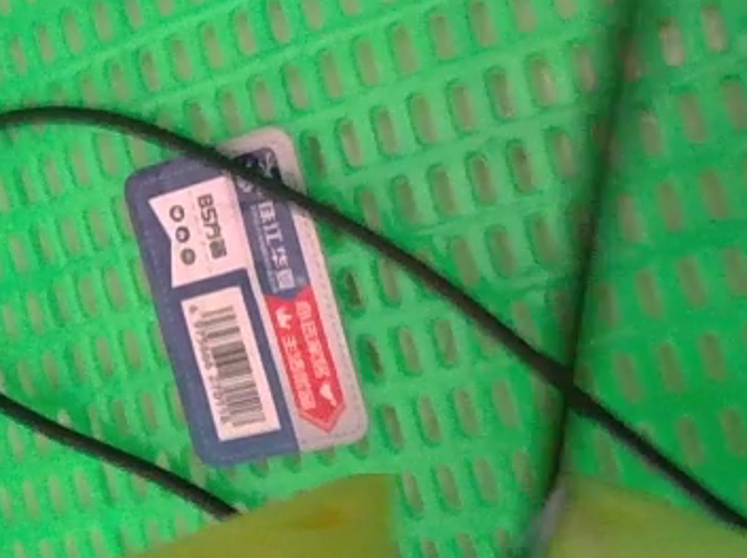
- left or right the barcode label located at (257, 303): Left
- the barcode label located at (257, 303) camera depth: 14.3 centimetres
